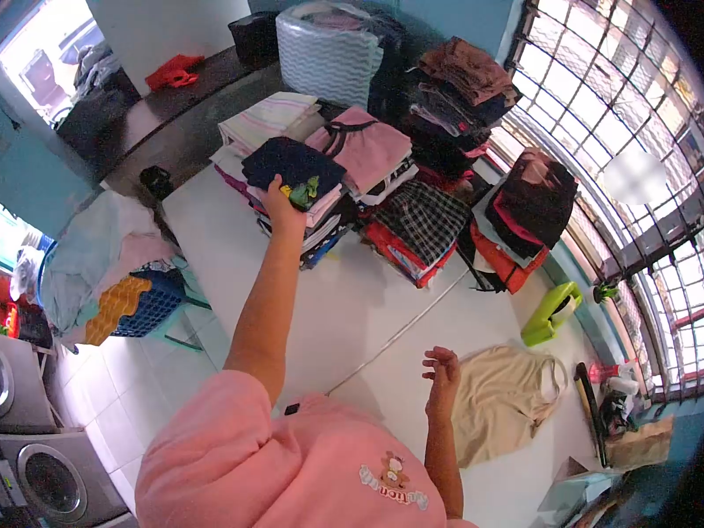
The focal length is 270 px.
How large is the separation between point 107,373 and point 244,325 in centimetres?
162.0

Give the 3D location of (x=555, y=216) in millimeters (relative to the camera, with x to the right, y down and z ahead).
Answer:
(392, -91, 401)

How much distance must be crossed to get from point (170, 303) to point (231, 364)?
26.74 inches

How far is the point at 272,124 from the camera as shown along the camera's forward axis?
0.559 m

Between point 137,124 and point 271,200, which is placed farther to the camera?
point 137,124

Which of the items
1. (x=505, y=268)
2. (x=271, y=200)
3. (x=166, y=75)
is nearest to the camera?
(x=271, y=200)

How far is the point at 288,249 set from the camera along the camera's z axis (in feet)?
1.326

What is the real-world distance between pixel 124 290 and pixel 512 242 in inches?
37.22

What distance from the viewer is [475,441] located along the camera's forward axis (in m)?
0.504

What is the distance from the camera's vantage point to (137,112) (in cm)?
58.9

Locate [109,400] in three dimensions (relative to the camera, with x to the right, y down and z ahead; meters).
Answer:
(-1.472, 0.862, 0.981)

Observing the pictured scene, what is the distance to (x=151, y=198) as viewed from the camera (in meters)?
0.661

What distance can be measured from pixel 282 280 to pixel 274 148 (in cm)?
25.1

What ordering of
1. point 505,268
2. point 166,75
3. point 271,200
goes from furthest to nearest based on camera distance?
point 166,75 > point 505,268 > point 271,200

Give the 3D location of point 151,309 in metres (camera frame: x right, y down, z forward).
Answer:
(-0.662, 0.154, 0.707)

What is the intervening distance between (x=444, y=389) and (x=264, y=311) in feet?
1.052

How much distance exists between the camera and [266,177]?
17.98 inches

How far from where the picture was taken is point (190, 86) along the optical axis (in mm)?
667

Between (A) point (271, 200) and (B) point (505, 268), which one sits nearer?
(A) point (271, 200)

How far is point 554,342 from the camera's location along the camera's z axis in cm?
54.6

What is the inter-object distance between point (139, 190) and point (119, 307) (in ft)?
1.222

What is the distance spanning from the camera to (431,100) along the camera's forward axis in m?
0.509
